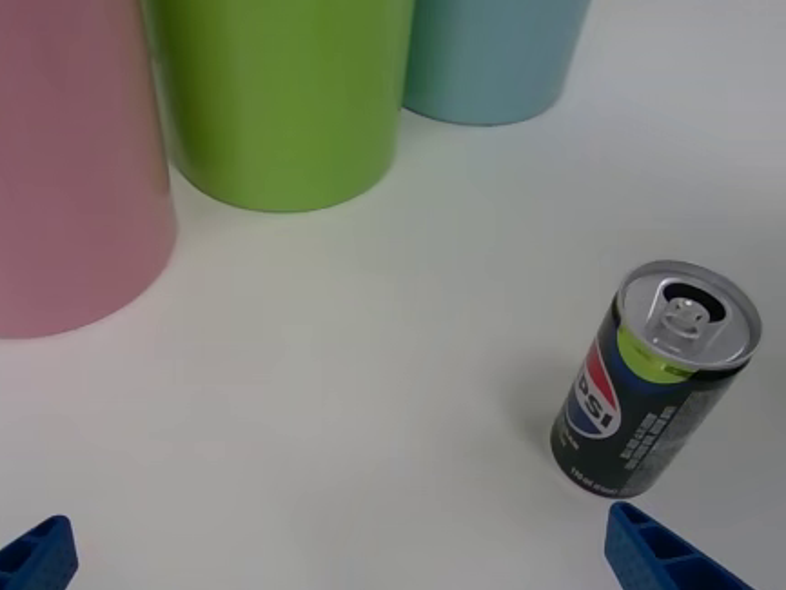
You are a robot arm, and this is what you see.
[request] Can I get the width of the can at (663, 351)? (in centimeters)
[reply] The can at (663, 351) measures 4.9 cm across.
